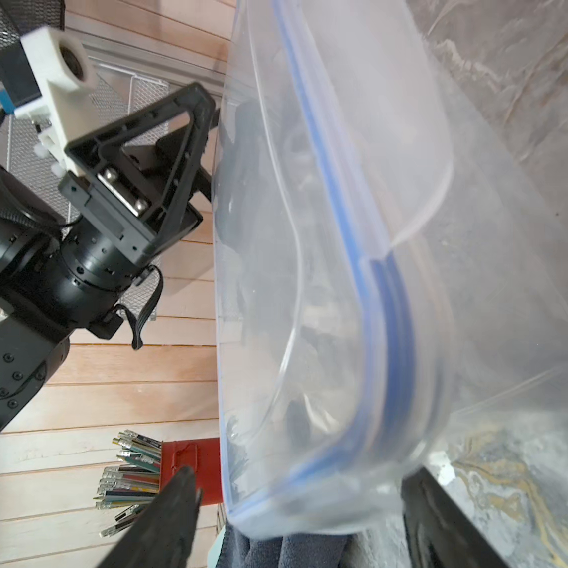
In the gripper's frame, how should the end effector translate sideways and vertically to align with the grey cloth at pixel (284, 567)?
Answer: left 1.2cm, down 13.5cm
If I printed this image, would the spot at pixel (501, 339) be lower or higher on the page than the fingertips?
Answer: higher
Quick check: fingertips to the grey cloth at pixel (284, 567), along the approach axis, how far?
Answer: 4.7cm
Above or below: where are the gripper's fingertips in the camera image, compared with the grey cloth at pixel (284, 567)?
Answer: above
